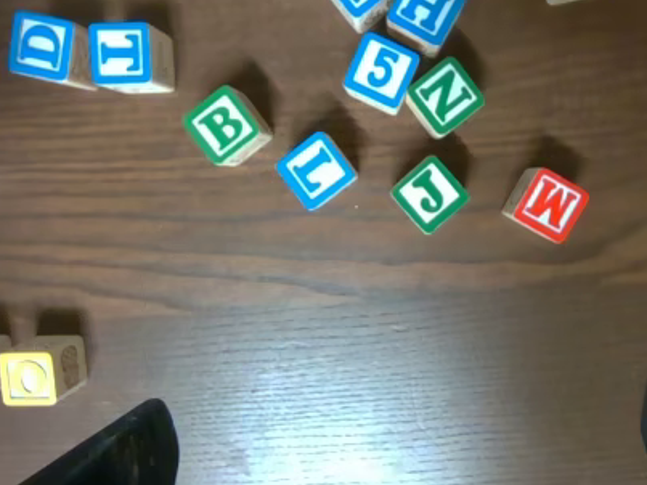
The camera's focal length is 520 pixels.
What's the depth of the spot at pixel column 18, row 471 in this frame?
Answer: Somewhere near 35.0 cm.
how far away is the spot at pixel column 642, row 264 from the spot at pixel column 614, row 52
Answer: Just about 12.1 cm.
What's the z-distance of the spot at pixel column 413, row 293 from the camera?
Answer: Looks like 30.1 cm.
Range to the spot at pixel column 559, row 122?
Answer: It's roughly 27.7 cm from the lens.
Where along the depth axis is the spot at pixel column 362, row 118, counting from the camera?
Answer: About 29.2 cm.
